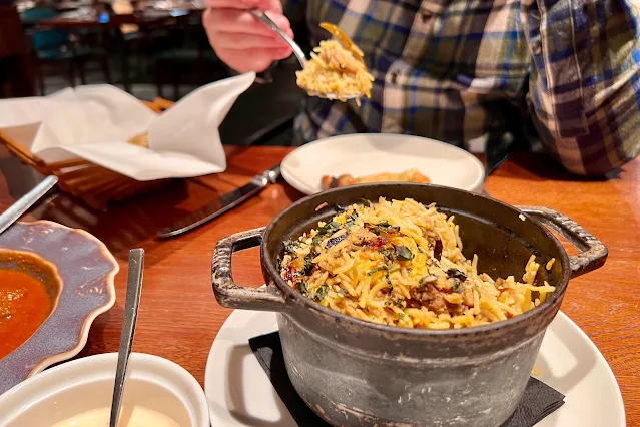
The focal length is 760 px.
Prompt: The length of the white oval plate at (382, 159) is what?
[A] 11.0 centimetres [B] 4.1 centimetres [C] 6.7 centimetres [D] 18.0 centimetres
Response: D

Prompt: Need to know the nearer one: the metal knife or the pot handle at (575, 237).
[A] the metal knife [B] the pot handle
Response: B

